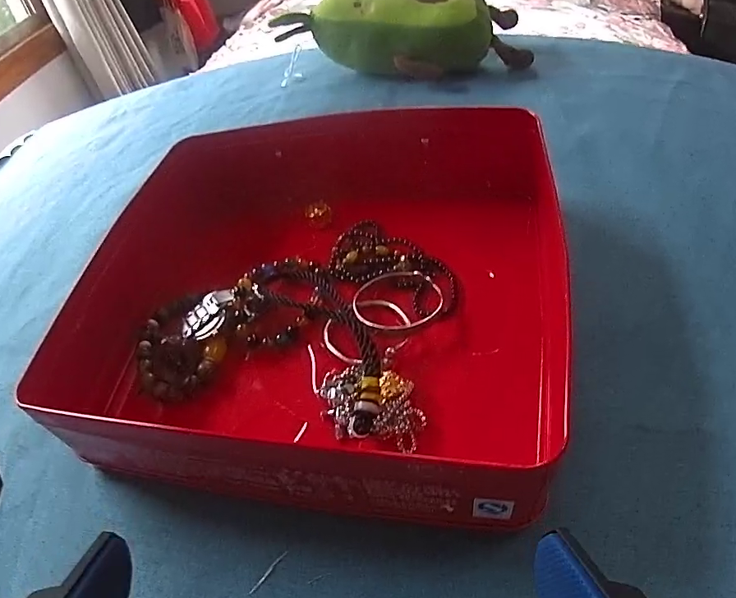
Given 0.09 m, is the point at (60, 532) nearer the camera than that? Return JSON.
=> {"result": false}
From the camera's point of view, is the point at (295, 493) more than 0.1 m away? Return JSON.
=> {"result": true}
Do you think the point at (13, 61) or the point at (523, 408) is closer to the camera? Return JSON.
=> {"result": "point at (523, 408)"}
